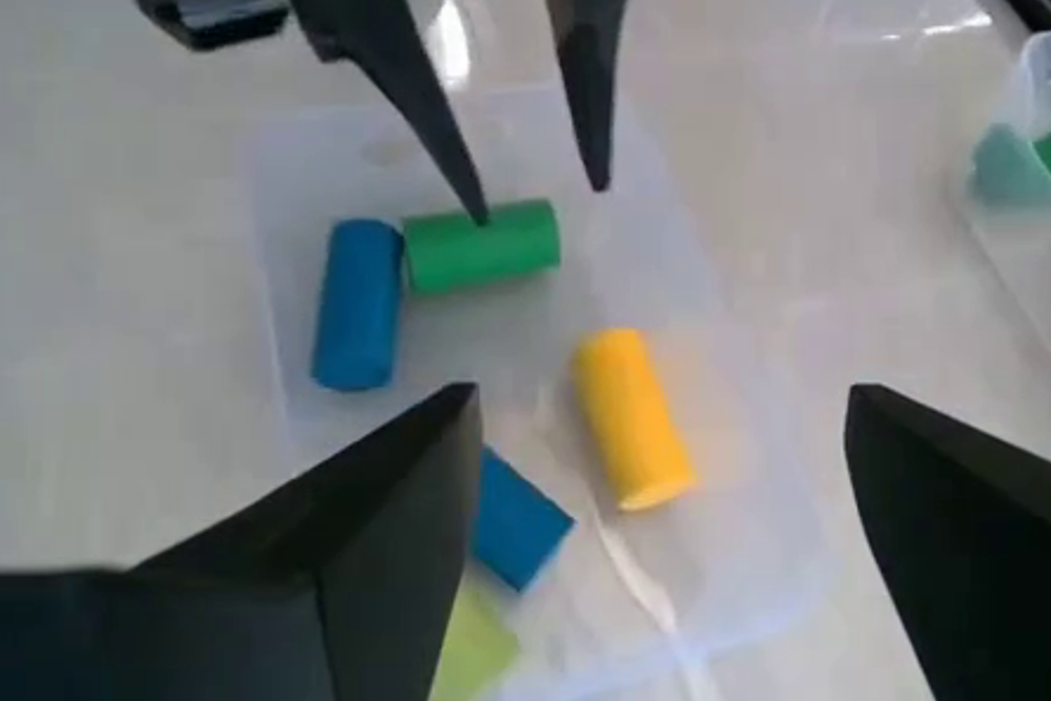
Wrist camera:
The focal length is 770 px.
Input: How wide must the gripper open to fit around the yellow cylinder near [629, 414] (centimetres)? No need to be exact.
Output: Around 3 centimetres
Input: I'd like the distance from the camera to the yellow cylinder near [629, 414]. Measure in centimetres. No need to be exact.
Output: Around 27 centimetres
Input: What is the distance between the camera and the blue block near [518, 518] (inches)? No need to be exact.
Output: Around 10 inches
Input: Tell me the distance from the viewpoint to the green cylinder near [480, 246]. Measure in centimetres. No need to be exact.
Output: Around 30 centimetres
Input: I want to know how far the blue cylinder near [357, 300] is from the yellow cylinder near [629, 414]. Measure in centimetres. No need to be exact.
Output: Around 11 centimetres
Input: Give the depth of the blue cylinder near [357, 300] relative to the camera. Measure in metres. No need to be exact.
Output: Around 0.28 metres
